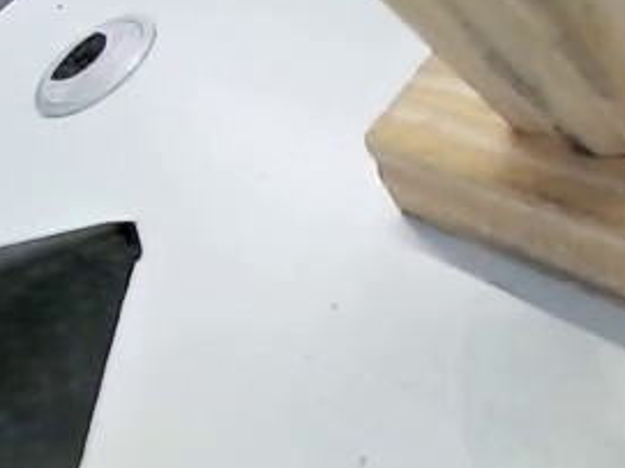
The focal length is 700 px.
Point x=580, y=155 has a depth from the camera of 0.144 m.
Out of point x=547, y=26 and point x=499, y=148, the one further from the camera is point x=499, y=148.
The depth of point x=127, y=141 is 0.279 m.
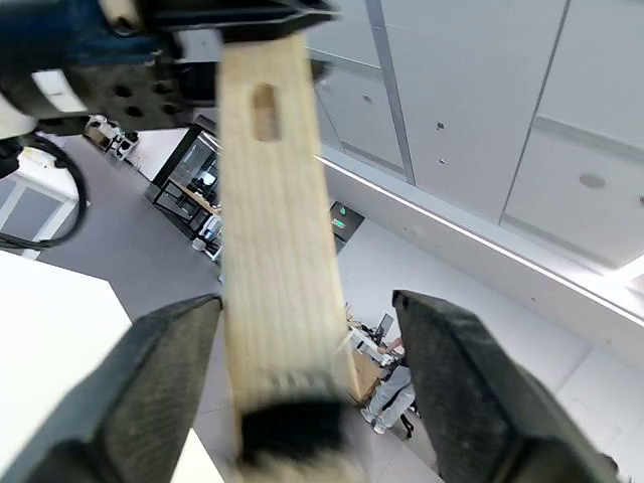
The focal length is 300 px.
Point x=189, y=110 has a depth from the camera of 0.153 m.
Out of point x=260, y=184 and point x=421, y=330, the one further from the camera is point x=260, y=184.
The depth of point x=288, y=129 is 0.119 m.
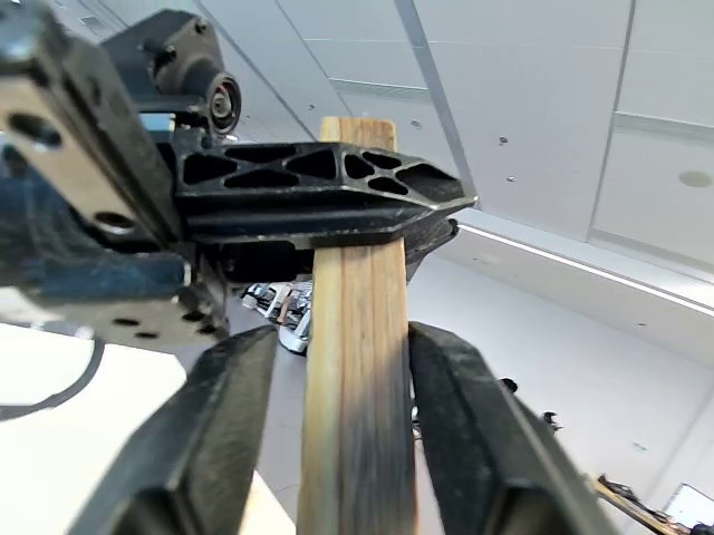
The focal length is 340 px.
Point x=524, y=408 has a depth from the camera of 0.063 m.
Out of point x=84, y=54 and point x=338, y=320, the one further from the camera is point x=338, y=320.
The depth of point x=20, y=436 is 0.408 m.
